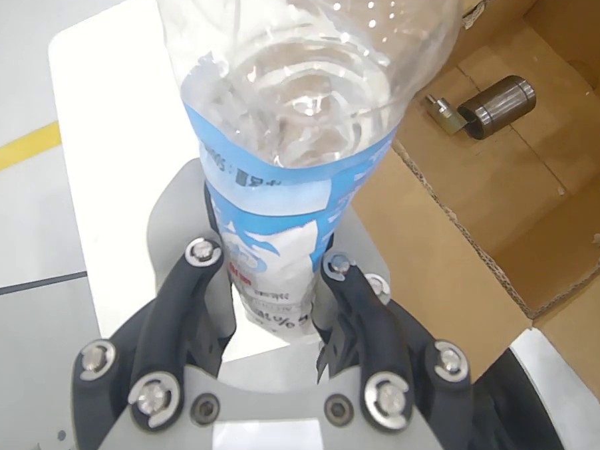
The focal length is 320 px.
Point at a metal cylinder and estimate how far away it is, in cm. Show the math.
Location: (497, 106)
Opposite edges: (486, 88), (508, 124)
Span in the image = √((508 - 486)² + (124 - 88)²) = 42 px
Actual span ≈ 4.9 cm
Depth = focal length · actual span / span in the image = 320 · 4.9 / 42 = 37.3 cm
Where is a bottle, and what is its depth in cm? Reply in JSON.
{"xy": [302, 108], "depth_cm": 7.5}
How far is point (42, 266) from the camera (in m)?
1.182
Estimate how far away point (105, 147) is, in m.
0.497
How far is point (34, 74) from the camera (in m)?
1.287
